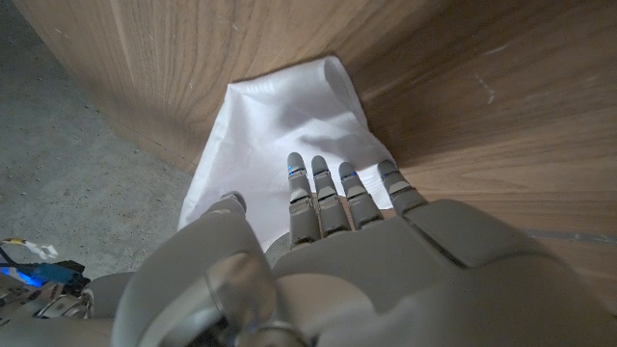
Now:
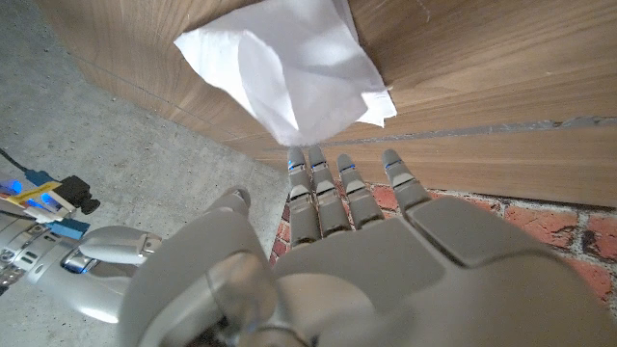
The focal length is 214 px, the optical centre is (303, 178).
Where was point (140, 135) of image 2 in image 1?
[154, 186]
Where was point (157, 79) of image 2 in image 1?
[171, 138]
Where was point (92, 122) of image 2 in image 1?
[111, 172]
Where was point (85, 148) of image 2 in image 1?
[98, 197]
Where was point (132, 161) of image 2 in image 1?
[141, 212]
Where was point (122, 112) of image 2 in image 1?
[142, 163]
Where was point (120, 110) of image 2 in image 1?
[141, 161]
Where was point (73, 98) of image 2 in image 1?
[100, 149]
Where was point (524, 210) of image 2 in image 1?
out of view
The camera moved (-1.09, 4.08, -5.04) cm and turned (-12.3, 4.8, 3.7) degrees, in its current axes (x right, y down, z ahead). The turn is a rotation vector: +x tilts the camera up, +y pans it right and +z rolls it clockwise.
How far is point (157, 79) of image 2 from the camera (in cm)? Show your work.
Match in image 1: (171, 138)
Lens distortion: small, but non-square pixels can throw off triangulation
Depth by eye ≈ 42.6 cm
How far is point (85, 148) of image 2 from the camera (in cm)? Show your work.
Match in image 1: (98, 197)
Lens distortion: small
Corrected for the turn = (98, 197) rotated by (12.3, -4.8, -3.7) degrees = (62, 166)
Shift in x = 62 − 85 = -23 px
Pixels from centre = 62 − 303 = -241 px
Depth = (focal length × move right − pixels from centre × move ahead) / shift = (214 × (-1.09) − (-241) × (-5.04)) / (-23) = (-233.26 − 1214.64) / (-23) = -1447.9 / (-23) = 63.0 cm
